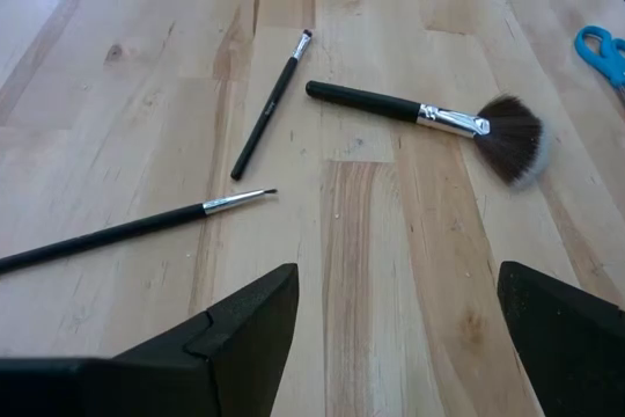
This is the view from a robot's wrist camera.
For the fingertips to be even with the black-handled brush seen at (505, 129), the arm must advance 13 centimeters.
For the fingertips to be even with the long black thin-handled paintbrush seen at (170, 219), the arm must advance 6 centimeters.
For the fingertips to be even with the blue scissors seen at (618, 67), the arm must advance 22 centimeters.
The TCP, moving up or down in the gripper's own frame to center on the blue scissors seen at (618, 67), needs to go 6 centimeters up.
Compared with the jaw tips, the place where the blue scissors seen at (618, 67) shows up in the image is higher.
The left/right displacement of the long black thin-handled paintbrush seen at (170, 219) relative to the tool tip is 10 centimeters left.
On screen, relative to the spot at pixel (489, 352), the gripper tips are higher.
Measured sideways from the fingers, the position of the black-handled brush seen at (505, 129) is 7 centimeters right.
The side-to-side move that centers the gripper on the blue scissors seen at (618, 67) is 19 centimeters right.
